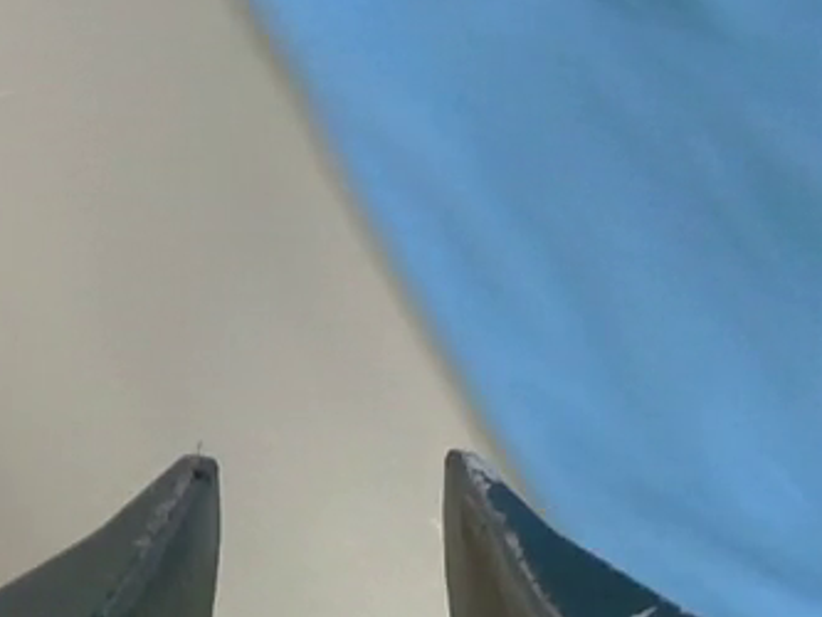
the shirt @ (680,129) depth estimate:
12.8 inches
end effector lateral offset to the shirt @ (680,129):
right 4.7 inches
